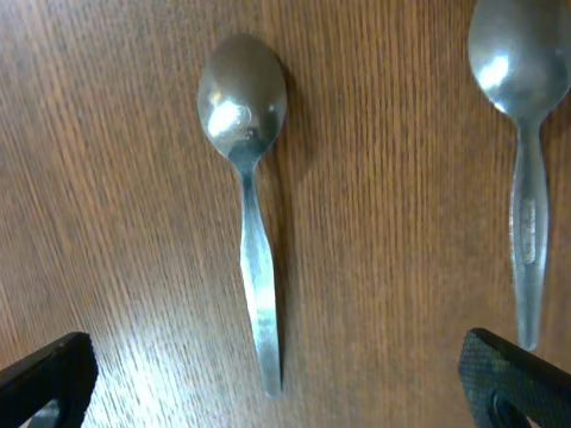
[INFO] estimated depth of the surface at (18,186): 14.1 cm
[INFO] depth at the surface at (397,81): 12.6 cm
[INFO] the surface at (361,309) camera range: 14.8 cm
